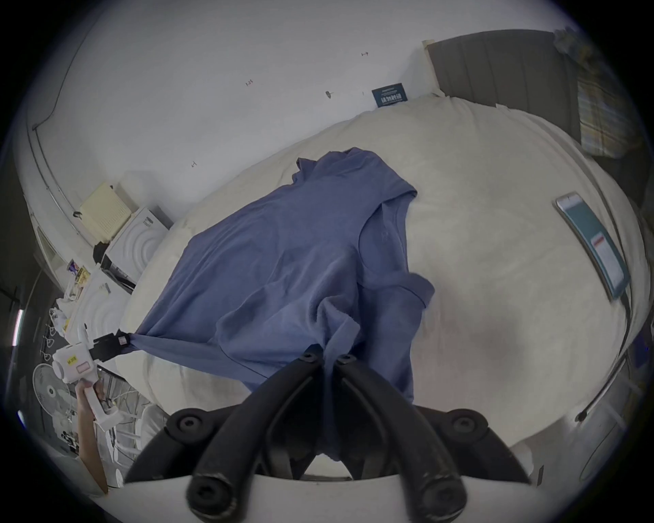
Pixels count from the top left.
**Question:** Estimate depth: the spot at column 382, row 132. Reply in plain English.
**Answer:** The spot at column 382, row 132 has a depth from the camera of 46.6 centimeters.

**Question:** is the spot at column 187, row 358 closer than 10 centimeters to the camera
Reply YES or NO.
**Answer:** NO

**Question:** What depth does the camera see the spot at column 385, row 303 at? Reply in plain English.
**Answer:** From the lens, the spot at column 385, row 303 is about 16.3 centimeters away.

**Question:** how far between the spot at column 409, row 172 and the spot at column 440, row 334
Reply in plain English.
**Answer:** The distance from the spot at column 409, row 172 to the spot at column 440, row 334 is 26.4 centimeters.

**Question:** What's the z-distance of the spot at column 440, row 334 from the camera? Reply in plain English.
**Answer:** The range from the camera to the spot at column 440, row 334 is 14.5 centimeters.

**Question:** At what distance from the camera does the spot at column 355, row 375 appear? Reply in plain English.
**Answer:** The distance between the lens and the spot at column 355, row 375 is 7.4 centimeters.

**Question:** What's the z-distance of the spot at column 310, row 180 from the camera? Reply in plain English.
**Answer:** Measured from the camera, the spot at column 310, row 180 is 38.2 centimeters away.

